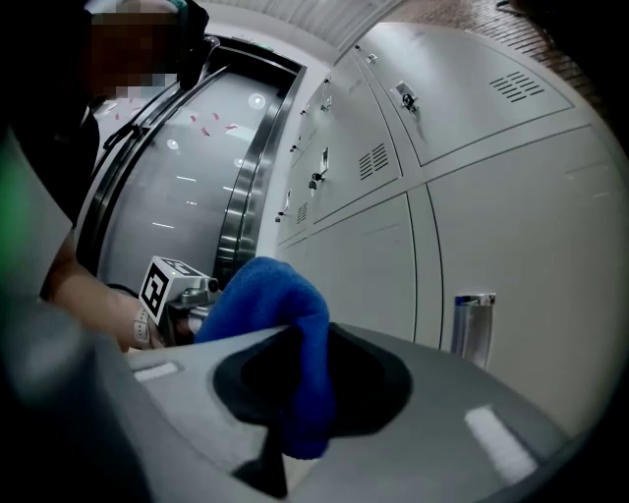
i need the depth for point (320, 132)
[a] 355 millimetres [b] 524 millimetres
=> [b] 524 millimetres
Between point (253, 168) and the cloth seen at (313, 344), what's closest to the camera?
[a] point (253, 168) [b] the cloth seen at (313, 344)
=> [b] the cloth seen at (313, 344)
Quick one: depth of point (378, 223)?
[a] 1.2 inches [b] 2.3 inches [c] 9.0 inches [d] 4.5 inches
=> [c] 9.0 inches
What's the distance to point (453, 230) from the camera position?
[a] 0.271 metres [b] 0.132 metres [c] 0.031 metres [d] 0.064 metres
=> [b] 0.132 metres
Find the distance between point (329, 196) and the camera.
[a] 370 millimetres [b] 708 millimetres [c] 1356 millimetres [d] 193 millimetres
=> [a] 370 millimetres
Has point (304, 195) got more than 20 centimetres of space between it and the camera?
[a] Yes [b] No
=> [a] Yes
